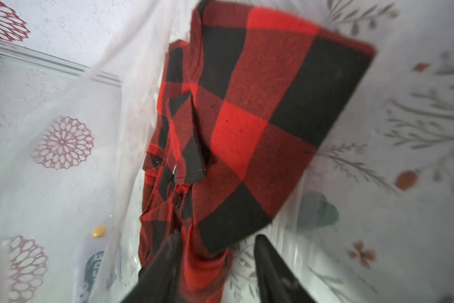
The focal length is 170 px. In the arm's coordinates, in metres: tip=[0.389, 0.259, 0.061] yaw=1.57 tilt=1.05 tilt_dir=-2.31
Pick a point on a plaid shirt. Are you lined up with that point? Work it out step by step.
Plaid shirt: at (260, 81)
Going straight down, the gripper lands at: (218, 244)
Offset right in the picture ≈ 0.032 m
Offset up in the picture ≈ 0.078 m
Picture right, in the arm's axes = (cos(yaw), sin(yaw)) = (cos(1.57), sin(1.57)) = (0.001, 1.000)
Picture up, in the arm's axes = (-sin(yaw), cos(yaw)) = (-1.000, 0.001)
Move = offset right × picture right + offset up × picture up = 0.032 × (0.001, 1.000) + 0.078 × (-1.000, 0.001) = (-0.078, 0.032) m
Target = tip + move = (0.389, 0.259) + (-0.078, 0.032) = (0.311, 0.291) m
Length of the move = √((-0.078)² + 0.032²) = 0.084 m
Lined up (within 0.02 m)? 0.084 ≥ 0.02, so no
